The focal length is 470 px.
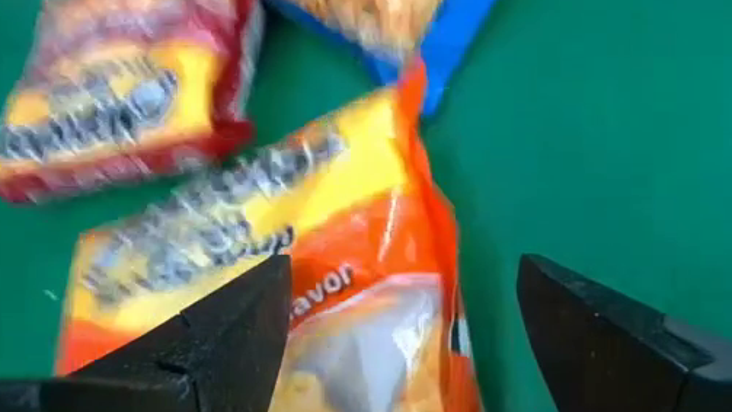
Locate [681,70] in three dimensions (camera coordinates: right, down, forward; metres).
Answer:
(0.087, -0.037, 0.129)

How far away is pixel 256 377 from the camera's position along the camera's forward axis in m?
0.083

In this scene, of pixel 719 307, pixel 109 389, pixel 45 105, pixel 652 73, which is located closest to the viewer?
pixel 109 389

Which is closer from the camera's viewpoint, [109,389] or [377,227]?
[109,389]

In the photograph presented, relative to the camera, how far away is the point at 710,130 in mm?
121

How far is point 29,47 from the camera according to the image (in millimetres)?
286

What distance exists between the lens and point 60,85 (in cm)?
17.8

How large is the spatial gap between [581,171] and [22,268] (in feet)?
0.756

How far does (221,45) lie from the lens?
16.0 cm

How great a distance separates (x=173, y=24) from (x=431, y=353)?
14.5cm

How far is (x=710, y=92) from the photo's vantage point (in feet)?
0.408

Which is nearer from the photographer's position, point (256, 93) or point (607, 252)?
point (607, 252)

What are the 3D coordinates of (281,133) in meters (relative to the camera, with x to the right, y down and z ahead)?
(-0.031, -0.027, 0.178)

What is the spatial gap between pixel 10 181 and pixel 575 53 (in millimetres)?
212

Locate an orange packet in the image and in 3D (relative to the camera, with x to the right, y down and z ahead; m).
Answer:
(389, 233), at (0.005, 0.006, 0.107)

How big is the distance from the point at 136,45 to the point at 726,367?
18.7 cm

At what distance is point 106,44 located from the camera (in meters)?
0.177

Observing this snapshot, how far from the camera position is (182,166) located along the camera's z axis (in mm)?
169
